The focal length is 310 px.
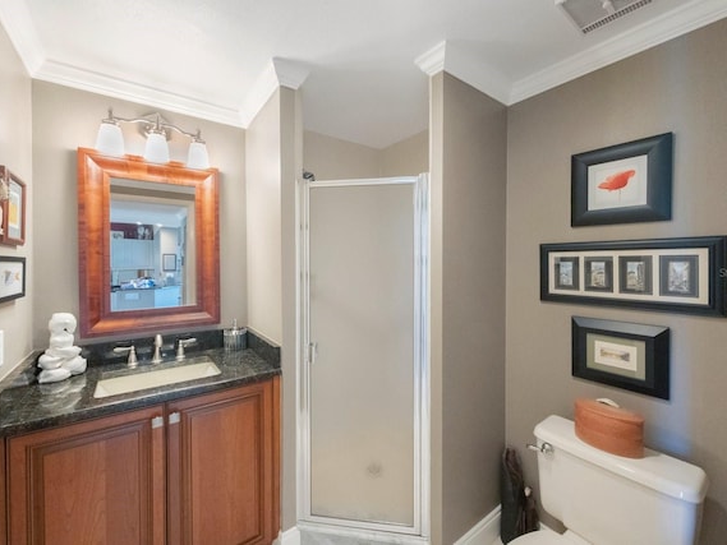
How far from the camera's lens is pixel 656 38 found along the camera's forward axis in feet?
4.07

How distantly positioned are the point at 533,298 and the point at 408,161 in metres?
1.35

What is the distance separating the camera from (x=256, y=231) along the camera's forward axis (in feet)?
5.99

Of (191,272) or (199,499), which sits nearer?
(199,499)

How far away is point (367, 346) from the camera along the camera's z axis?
1.69 meters

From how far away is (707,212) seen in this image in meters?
1.15

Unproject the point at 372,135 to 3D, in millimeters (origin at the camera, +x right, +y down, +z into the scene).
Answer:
(65, -1033, 2315)

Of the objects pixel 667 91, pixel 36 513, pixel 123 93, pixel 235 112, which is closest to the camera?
pixel 36 513

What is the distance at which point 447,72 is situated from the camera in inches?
56.1

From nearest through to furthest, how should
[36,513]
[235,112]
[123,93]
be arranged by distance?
[36,513], [123,93], [235,112]

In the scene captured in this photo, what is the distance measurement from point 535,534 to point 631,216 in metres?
1.40

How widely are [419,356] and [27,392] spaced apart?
1.69 metres

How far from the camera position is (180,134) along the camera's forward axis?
179cm

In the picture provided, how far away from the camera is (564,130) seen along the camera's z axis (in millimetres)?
1507

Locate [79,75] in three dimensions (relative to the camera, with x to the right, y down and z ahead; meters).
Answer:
(-1.41, -0.98, 1.50)

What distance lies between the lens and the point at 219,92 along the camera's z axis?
1721 millimetres

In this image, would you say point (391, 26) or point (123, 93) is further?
point (123, 93)

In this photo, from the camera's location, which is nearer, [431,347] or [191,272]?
[431,347]

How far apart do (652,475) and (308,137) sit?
2.45m

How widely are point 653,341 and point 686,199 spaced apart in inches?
22.1

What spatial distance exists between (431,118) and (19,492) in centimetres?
212

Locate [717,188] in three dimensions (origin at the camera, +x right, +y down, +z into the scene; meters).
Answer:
(1.28, -0.31, 1.13)

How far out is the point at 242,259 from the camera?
6.49 ft
